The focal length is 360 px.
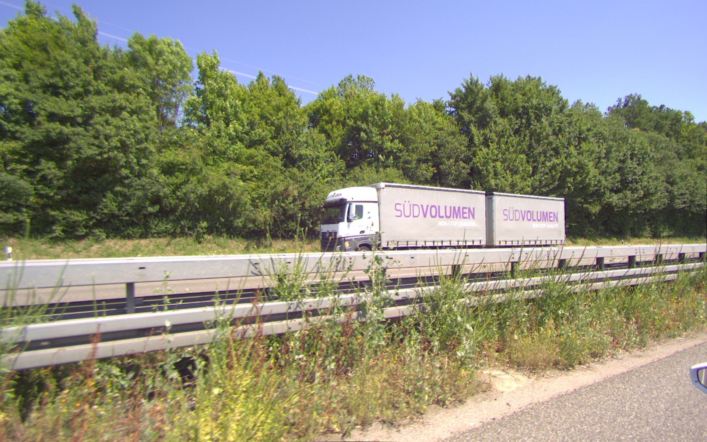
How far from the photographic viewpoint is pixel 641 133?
57489 mm

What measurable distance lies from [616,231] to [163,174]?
59.2 metres

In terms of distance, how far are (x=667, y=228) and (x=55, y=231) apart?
260 ft

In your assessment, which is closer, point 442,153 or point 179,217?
point 179,217

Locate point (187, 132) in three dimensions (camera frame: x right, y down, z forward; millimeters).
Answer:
(-11777, -6130, 25377)

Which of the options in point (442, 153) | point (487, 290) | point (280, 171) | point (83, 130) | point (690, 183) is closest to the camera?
point (487, 290)

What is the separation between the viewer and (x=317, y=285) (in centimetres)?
417

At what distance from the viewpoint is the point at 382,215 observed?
61.9 feet

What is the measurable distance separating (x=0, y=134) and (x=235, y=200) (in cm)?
1346

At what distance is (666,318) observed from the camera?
19.3 feet

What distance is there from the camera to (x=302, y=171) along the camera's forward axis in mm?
28098

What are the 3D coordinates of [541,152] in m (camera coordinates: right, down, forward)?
(20.37, -7.51, 39.89)

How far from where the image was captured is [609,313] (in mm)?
5214

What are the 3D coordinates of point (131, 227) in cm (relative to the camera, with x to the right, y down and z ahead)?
(-1384, 21, 2233)

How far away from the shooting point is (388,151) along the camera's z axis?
118 feet

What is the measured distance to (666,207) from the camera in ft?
196

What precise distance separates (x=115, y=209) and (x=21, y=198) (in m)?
4.33

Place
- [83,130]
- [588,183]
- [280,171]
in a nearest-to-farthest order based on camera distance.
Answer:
[83,130]
[280,171]
[588,183]

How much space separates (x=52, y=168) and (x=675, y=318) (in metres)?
25.8

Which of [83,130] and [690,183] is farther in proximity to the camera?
[690,183]

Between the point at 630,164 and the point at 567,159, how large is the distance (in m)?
16.4

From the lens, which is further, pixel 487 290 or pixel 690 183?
pixel 690 183

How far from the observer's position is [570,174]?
42.1 metres
